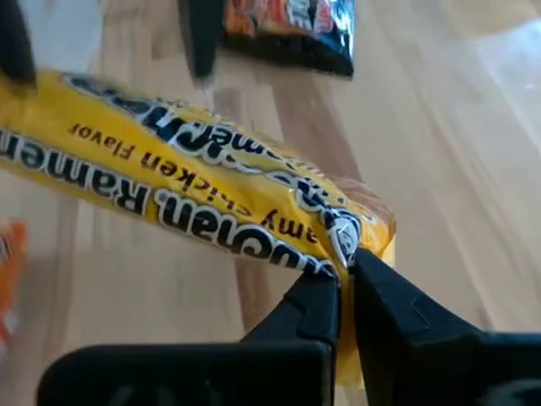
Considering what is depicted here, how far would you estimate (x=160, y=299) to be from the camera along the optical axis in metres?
0.205

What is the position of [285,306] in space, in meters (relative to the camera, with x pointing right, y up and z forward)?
(0.003, -0.020, 0.071)

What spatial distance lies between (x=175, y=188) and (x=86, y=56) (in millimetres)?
262

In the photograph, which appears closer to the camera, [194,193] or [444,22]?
[194,193]

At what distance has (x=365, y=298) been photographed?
77 millimetres

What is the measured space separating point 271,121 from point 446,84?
0.470ft

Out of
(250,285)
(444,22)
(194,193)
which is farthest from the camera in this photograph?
(444,22)

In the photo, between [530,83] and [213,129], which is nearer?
[213,129]

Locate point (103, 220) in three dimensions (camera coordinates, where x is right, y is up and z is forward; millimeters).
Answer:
(-98, -10, 230)

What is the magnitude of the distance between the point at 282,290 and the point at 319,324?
143 millimetres

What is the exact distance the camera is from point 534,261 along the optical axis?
20.4 cm

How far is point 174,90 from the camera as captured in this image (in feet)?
0.929

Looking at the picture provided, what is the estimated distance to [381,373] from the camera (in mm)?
67

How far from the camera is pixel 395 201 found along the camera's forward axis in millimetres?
229

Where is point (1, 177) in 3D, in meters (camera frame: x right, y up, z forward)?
(-0.167, 0.016, 0.249)

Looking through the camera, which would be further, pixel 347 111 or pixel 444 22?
pixel 444 22

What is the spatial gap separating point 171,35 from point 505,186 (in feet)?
0.927

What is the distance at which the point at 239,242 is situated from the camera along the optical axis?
0.090 m

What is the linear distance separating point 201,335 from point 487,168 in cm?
21.0

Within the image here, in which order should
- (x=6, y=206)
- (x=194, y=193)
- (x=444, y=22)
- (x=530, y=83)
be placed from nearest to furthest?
(x=194, y=193)
(x=6, y=206)
(x=530, y=83)
(x=444, y=22)

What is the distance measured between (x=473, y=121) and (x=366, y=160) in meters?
0.091

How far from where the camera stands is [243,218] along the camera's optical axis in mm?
90

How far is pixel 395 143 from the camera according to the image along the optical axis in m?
0.252
